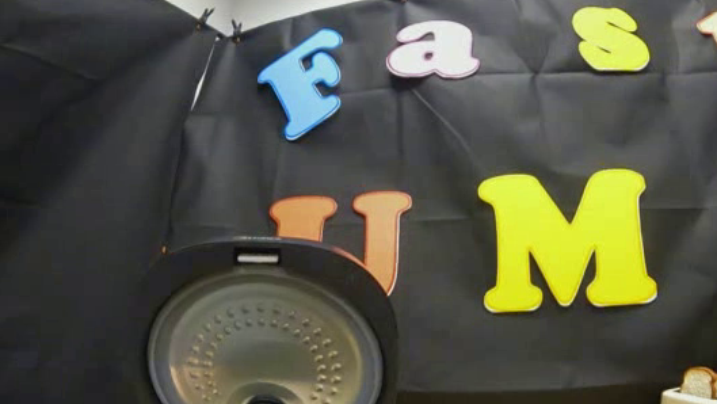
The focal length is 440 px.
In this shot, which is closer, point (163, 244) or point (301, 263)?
point (301, 263)

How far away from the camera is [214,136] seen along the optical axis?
45.01 inches

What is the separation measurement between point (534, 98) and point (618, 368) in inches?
24.94

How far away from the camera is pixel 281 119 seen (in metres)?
1.123

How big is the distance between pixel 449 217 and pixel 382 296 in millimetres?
561

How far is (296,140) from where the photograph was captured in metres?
1.078

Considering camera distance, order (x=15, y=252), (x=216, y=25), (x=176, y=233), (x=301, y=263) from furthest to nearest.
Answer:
(x=216, y=25) > (x=176, y=233) > (x=15, y=252) > (x=301, y=263)

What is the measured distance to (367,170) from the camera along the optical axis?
961 mm

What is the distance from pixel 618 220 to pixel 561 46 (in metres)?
0.471

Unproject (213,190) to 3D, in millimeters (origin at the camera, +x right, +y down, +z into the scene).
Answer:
(-371, -42, 1065)

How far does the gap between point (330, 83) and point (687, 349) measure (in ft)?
3.498

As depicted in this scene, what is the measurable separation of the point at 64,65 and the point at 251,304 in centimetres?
91.0

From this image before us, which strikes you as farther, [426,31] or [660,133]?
[426,31]

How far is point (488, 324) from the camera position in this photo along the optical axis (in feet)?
2.397

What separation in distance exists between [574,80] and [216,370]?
2.953 ft

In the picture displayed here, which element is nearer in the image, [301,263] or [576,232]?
[301,263]

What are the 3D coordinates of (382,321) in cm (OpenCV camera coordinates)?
(1.8, 10.1, 30.7)

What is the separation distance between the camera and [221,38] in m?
1.311

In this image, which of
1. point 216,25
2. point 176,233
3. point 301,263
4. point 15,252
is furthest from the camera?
point 216,25

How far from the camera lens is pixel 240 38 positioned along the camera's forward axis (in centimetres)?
131.9

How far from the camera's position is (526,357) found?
26.98 inches

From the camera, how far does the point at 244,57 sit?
1.272 metres

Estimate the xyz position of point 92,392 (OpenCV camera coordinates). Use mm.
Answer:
(-601, 451, 734)
